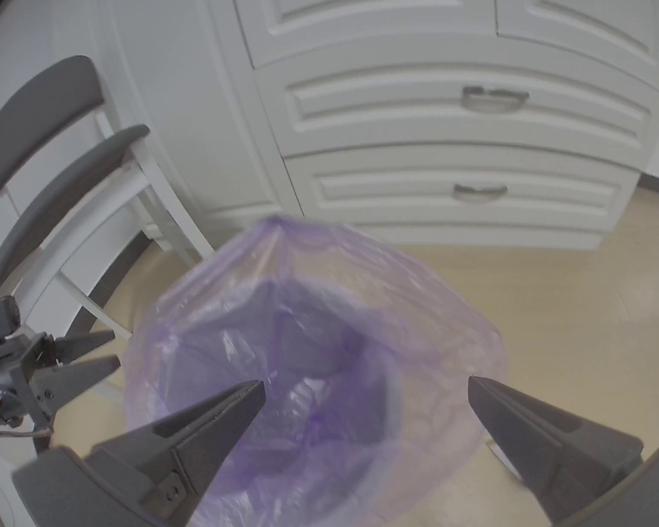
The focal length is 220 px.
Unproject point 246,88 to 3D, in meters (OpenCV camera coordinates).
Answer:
(-0.167, -0.327, 0.348)

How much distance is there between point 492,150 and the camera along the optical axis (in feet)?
0.994

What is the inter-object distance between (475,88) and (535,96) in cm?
10.6

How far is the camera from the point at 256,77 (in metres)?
0.328

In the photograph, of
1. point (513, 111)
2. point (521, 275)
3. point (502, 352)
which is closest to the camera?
point (513, 111)

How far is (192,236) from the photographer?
0.377 metres

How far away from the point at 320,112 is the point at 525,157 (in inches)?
15.07

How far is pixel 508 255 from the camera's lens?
43.0cm

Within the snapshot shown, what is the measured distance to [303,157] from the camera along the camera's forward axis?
432mm

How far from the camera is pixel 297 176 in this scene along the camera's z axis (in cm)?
47.1

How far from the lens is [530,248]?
0.419 meters

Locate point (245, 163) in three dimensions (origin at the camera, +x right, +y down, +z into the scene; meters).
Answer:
(-0.197, -0.227, 0.476)

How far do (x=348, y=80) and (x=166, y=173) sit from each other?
56.1 cm

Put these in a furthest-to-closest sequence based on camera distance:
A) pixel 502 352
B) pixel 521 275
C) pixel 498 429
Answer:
pixel 521 275 > pixel 502 352 > pixel 498 429

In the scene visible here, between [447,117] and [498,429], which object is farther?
[447,117]

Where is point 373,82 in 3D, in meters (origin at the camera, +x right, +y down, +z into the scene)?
(0.061, -0.291, 0.293)

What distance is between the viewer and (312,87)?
1.063 ft

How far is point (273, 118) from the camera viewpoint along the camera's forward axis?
381mm

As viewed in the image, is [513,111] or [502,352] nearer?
[513,111]

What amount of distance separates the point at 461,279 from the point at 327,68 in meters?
0.482

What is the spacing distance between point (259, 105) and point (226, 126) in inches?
3.87

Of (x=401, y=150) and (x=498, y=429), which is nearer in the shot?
(x=498, y=429)

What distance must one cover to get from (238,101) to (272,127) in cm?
9.2
